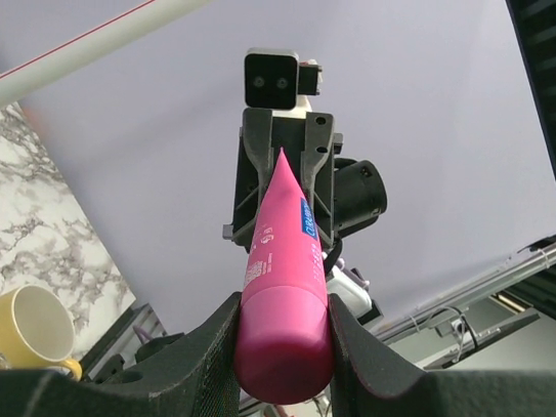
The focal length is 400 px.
Teleop here, how wide is the pink toothpaste at (284,350) so I can set the jaws? (in cm) Leave out the unit. 2.7
Of the two, the white pipe at (33,76) and the pink toothpaste at (284,350), which one is farther back? white pipe
